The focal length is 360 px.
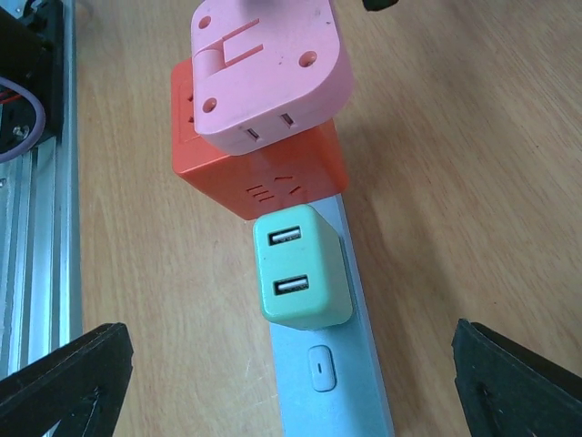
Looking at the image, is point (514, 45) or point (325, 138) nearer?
point (325, 138)

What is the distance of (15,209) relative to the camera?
31.2cm

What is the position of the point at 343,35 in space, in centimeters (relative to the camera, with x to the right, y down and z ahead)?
(3.7, -12.3, 24.3)

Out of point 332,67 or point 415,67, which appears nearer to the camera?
point 332,67

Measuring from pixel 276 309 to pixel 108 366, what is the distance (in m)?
0.053

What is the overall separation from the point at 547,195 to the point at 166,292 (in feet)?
0.712

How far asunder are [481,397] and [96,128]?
33.5 cm

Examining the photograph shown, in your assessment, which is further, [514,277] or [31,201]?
[31,201]

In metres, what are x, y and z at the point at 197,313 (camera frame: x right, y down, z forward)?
(-0.054, 0.059, 0.215)

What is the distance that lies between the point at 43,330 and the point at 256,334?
6.73 inches

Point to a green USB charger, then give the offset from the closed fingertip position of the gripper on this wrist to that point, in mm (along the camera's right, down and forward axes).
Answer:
(300,273), offset (3, -14, 26)

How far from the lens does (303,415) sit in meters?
0.147

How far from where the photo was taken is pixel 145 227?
253 millimetres

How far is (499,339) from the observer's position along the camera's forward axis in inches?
3.11

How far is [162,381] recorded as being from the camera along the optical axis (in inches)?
8.22

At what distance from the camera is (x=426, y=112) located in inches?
7.95

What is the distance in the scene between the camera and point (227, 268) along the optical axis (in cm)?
21.7

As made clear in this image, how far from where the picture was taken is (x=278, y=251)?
12.7 centimetres
